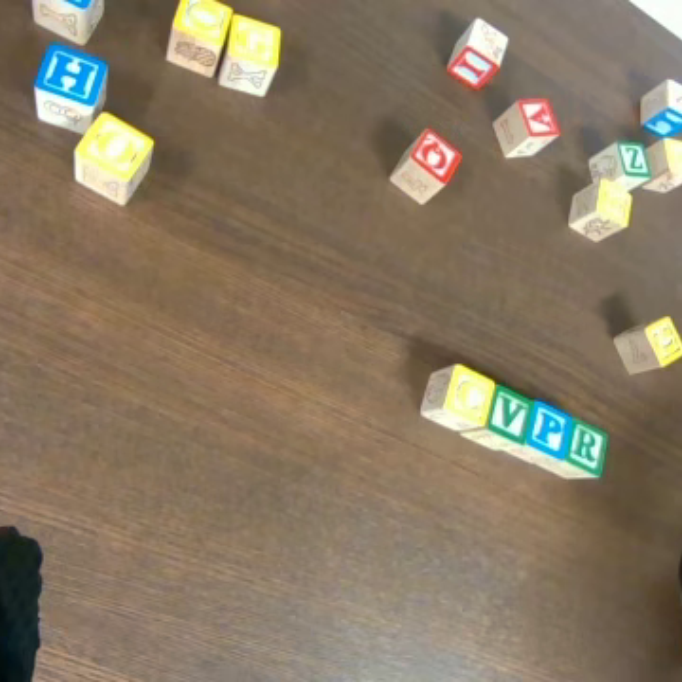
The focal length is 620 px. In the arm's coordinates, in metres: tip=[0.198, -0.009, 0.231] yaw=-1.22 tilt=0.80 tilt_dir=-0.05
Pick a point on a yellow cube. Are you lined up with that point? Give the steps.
Yellow cube: pixel (116, 148)
Where the gripper would land if it went straight down: (160, 525)
Error right in the picture ≈ -0.042 m
Error up in the picture ≈ 0.189 m
Picture right, in the arm's axes = (cos(yaw), sin(yaw)) = (cos(-1.22), sin(-1.22)) = (0.344, -0.939)
Picture up, in the arm's axes = (-sin(yaw), cos(yaw)) = (0.939, 0.344)
Move = error right * picture right + error up * picture up = -0.042 * (0.344, -0.939) + 0.189 * (0.939, 0.344) = (0.163, 0.104) m
New position = tip + move = (0.198, -0.009) + (0.163, 0.104) = (0.361, 0.095) m
Distance to move = sqrt(0.163^2 + 0.104^2) = 0.193 m
Lined up (within 0.02 m)? 0.193 >= 0.02, so no
